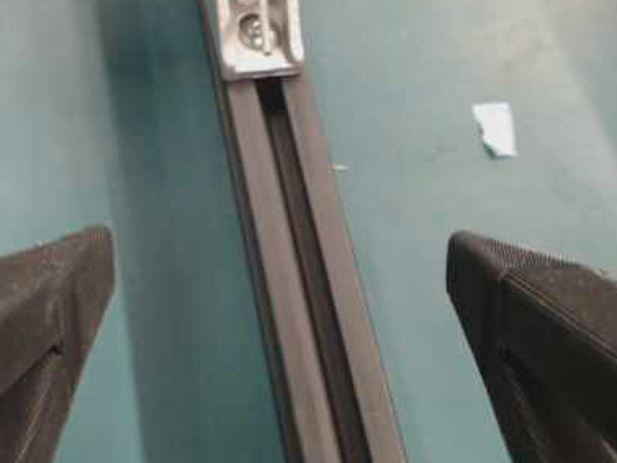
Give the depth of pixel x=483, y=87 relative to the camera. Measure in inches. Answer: The depth is 11.4 in.
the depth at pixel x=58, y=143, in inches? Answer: Roughly 10.4 in.
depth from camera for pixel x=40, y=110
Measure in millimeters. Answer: Approximately 268 mm.
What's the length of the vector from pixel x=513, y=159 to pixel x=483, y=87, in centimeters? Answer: 2.5 cm or so.
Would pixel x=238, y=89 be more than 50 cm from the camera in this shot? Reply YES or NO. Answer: NO
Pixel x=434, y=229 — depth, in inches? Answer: It's roughly 10.4 in from the lens.
